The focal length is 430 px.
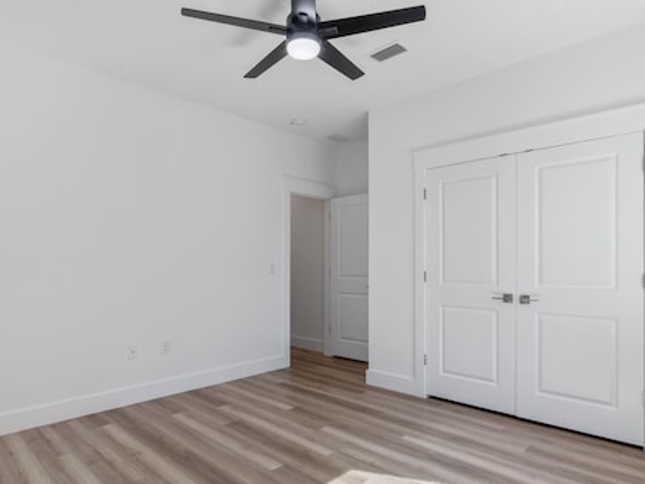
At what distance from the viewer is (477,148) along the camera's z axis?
12.2 feet

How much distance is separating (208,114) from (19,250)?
2.19 metres

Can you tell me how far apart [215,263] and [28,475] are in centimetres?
244

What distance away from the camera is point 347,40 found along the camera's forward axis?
3.13 m

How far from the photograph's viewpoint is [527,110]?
3500mm

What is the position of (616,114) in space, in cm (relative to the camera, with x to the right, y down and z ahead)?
(200, -86, 305)

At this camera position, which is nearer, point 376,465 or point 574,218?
point 376,465

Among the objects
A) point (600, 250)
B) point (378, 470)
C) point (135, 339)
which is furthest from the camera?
point (135, 339)

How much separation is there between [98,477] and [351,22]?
2.91m

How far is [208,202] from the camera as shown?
4401 mm

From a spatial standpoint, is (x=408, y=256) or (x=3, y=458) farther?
(x=408, y=256)

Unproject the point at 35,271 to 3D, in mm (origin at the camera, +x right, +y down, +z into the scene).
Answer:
(-2226, 231, 3207)

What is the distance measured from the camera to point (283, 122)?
488 centimetres

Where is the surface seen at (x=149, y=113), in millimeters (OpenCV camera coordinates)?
(-1607, -1183, 3972)

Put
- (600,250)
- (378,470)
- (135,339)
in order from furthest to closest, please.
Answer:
(135,339) → (600,250) → (378,470)

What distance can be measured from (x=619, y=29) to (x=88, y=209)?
4.19 meters

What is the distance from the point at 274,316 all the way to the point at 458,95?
9.81ft

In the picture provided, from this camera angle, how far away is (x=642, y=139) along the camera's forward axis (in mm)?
2954

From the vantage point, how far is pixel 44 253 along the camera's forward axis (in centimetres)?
326

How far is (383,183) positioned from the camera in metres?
4.38

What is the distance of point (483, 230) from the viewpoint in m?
3.67

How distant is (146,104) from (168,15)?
50.8 inches

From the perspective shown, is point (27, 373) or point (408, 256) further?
point (408, 256)
